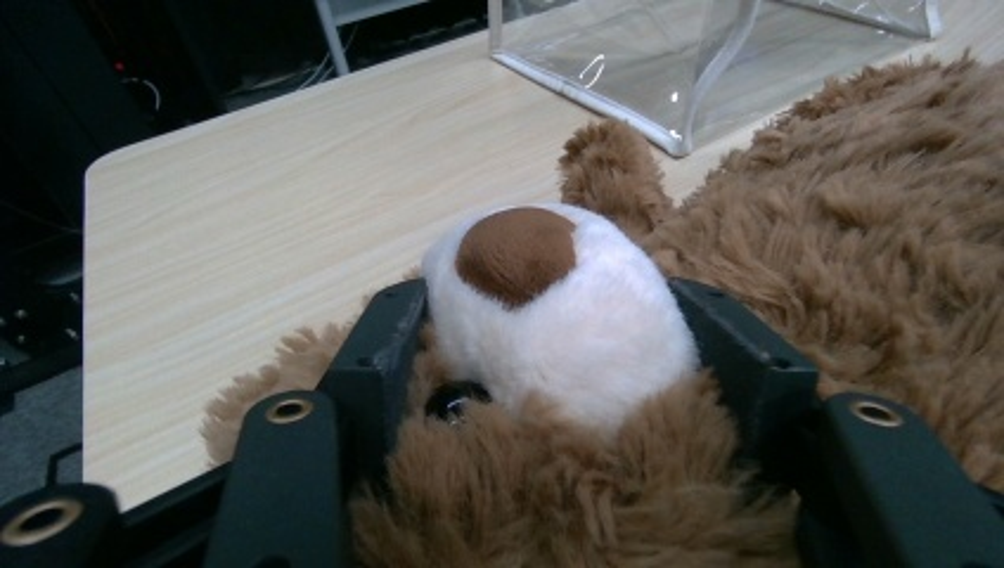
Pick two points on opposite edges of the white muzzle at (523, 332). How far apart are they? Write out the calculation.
True size ≈ 4.1 cm
Opposite edges: (460, 377), (641, 251)
Size in pixels = √((641 − 460)² + (377 − 251)²) = 221 px
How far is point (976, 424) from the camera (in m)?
0.084
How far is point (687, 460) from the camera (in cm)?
7.5
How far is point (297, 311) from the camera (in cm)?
24.0
